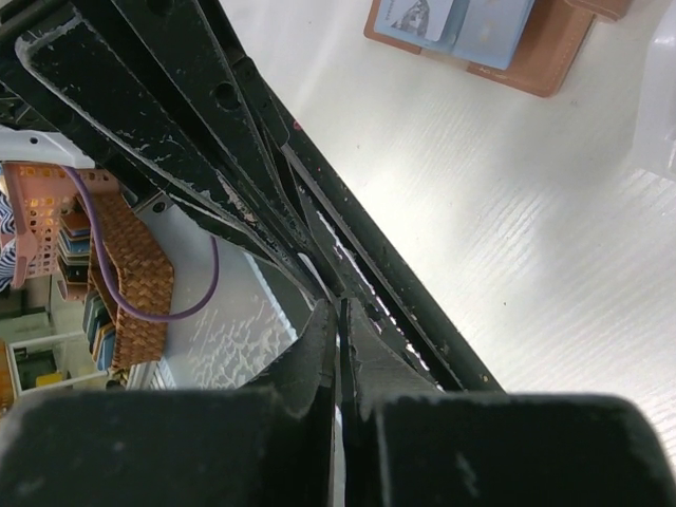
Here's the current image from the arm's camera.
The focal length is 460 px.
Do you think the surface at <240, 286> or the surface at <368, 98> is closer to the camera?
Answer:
The surface at <368, 98>.
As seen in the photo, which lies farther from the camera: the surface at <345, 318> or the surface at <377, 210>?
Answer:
The surface at <377, 210>.
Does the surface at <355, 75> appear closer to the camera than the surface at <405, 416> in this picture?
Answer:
No.
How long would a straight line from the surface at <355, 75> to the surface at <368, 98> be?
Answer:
24mm.
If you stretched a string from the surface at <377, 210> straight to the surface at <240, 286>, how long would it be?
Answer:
242mm.
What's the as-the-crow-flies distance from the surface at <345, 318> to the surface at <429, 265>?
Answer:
212mm.
